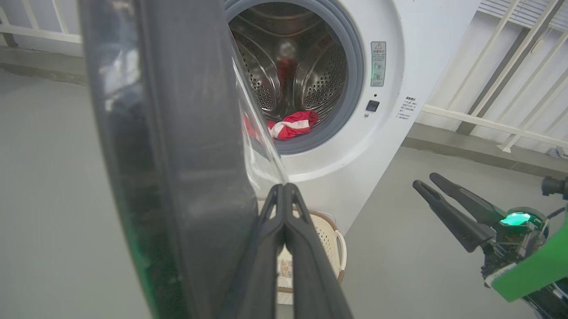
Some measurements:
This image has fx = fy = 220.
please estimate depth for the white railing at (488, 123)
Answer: It's 145.2 centimeters away.
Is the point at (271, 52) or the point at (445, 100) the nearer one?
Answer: Going with the point at (271, 52).
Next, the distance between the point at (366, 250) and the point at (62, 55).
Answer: Somewhere around 196.7 centimeters.
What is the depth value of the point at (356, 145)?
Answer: It's roughly 52.2 centimeters from the lens.
